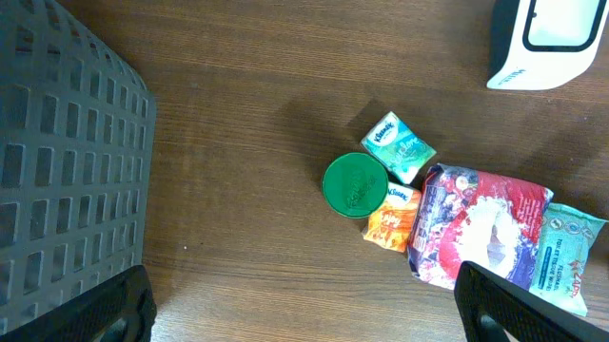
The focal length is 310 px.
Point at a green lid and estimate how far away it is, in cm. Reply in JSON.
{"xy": [356, 181], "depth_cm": 31.0}
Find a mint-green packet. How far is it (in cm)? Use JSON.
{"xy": [390, 142], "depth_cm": 36.1}
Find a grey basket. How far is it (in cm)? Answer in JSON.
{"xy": [79, 107], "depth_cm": 25.0}
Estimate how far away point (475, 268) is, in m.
0.088
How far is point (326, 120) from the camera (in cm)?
39.5
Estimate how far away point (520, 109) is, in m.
0.387
